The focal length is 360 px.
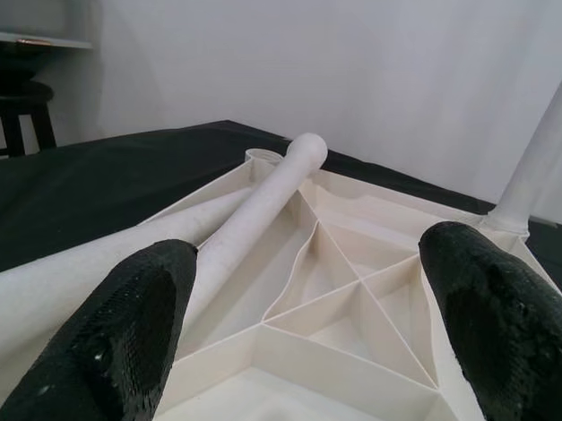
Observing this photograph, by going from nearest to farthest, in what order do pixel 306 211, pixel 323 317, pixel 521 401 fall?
pixel 521 401 < pixel 323 317 < pixel 306 211

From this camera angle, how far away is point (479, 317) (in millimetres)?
72

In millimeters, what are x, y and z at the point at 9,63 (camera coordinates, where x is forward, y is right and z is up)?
(796, -594, 323)

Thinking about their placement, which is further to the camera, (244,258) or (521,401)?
(244,258)

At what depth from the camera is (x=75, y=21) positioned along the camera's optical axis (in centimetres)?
84.9

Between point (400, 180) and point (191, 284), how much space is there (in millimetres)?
599

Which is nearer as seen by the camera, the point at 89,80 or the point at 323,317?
the point at 323,317

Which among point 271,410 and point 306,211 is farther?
point 306,211

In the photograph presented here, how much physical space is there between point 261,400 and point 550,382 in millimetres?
157

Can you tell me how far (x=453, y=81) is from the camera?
0.600 metres

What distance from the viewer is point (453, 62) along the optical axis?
591 mm

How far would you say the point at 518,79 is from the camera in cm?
56.4

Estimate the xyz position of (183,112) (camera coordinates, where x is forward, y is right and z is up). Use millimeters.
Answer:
(839, -225, 226)

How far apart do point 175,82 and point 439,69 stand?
1.813 ft

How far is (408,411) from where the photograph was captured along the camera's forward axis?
19.3cm

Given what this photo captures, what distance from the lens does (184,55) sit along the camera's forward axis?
79.8 centimetres

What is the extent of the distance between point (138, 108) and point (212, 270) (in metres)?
0.766

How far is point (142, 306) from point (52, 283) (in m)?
0.149

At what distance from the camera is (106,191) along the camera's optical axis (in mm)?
404

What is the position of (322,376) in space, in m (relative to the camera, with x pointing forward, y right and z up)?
(0.206, 0.023, -0.094)

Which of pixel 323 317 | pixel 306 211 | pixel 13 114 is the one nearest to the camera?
pixel 323 317

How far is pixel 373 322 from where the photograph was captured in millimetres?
249
